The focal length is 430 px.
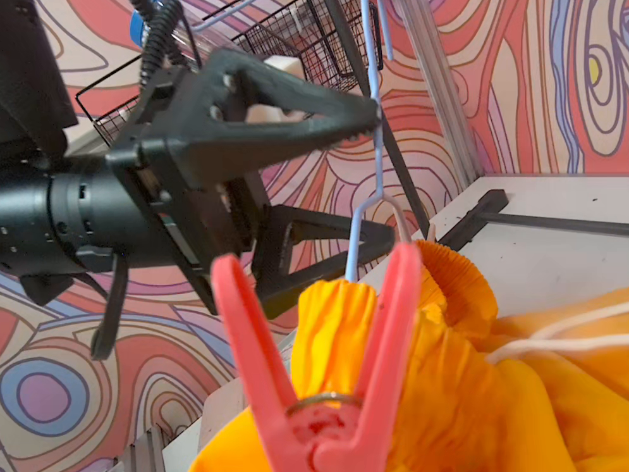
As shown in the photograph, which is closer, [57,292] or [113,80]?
[57,292]

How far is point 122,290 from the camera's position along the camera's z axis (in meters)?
0.21

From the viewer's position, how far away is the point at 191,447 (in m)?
0.58

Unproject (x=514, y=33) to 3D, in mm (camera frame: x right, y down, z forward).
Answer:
(308, -283, 664)

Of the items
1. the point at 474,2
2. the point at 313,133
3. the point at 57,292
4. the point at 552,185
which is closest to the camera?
the point at 313,133

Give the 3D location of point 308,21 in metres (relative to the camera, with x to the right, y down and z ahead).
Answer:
(-0.005, -0.298, 0.687)

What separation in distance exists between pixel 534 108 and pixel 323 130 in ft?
2.15

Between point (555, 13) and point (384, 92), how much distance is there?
0.931 feet

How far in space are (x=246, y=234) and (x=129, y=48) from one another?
0.51 metres

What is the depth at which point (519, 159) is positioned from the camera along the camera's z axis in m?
0.76

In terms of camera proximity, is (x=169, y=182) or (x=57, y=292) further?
(x=57, y=292)

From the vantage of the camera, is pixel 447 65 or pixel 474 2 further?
pixel 447 65

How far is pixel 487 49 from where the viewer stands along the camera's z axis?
2.356ft

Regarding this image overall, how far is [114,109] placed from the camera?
60.6 centimetres

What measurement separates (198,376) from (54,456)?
225 millimetres

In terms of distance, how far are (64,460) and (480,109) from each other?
2.876ft

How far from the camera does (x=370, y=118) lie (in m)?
0.17

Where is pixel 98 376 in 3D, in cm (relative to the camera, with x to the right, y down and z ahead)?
(-32.2, 20.1, 64.3)

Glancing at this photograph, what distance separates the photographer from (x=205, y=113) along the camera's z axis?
17.4 centimetres

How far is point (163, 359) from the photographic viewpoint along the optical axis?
67.9 centimetres

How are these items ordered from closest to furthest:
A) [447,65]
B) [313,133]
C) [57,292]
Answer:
[313,133] < [57,292] < [447,65]

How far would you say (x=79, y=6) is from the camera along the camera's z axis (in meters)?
0.60

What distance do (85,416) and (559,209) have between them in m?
0.75
